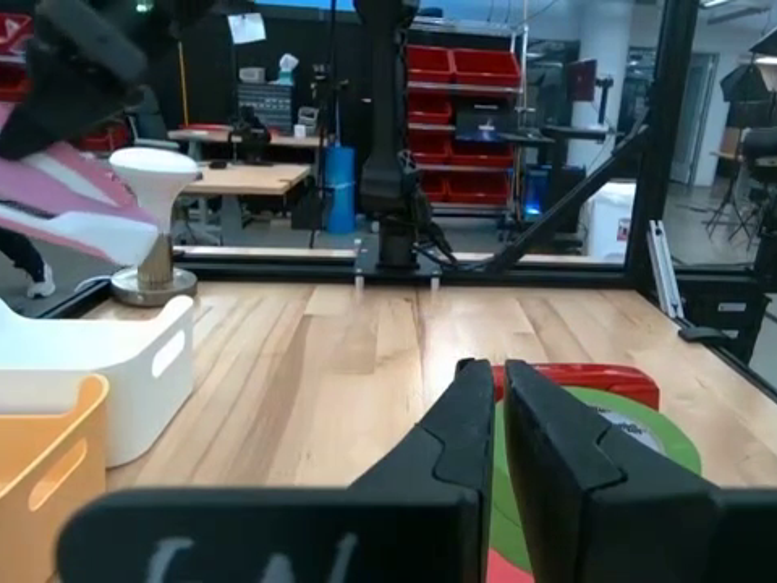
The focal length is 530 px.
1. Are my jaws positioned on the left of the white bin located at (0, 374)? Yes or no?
No.
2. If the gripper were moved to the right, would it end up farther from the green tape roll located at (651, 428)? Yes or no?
No.
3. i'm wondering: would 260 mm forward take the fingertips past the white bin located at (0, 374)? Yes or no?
Yes.
